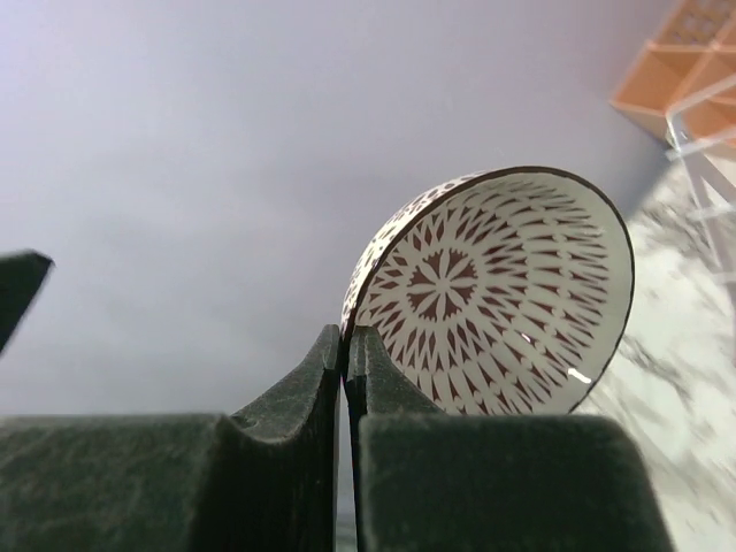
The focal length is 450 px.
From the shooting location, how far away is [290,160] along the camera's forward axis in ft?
1.55

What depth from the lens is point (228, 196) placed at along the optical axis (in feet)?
1.57

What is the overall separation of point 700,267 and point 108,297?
0.62 meters

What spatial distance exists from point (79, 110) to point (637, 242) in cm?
58.9

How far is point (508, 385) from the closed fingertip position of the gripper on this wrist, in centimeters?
7.8

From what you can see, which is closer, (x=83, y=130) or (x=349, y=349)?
(x=349, y=349)

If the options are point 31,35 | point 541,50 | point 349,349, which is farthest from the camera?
point 541,50

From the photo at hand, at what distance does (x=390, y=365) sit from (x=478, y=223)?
3.22 inches

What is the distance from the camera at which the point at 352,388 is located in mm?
94

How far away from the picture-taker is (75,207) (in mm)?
458

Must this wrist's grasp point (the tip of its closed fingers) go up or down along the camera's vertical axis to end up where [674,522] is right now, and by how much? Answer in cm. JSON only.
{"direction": "down", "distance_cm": 18.3}

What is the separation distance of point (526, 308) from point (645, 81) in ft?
1.42

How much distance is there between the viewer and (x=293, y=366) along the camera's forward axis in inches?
23.33

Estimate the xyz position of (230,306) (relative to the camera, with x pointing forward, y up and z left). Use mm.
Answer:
(539, -34, 166)

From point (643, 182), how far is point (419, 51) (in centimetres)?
31.1

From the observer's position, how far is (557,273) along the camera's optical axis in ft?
0.60

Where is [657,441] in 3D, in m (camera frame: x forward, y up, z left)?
(0.404, -0.147, -0.259)

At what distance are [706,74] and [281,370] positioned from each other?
1.819 ft

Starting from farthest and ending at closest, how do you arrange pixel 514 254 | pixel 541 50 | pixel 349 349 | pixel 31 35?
pixel 541 50
pixel 31 35
pixel 514 254
pixel 349 349

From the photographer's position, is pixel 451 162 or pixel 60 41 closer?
pixel 60 41

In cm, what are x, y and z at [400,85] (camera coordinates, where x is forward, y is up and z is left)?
(45.4, 19.4, -3.1)

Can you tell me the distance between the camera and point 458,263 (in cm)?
17.8

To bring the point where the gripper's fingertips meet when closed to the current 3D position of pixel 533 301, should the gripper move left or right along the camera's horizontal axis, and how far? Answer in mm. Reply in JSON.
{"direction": "right", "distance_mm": 75}

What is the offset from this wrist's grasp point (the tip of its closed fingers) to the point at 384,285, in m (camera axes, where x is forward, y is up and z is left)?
(0.016, 0.015, -0.012)

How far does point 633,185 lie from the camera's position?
1.763 ft

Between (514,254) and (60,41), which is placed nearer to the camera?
(514,254)

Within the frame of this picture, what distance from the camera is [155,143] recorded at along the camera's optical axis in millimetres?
443
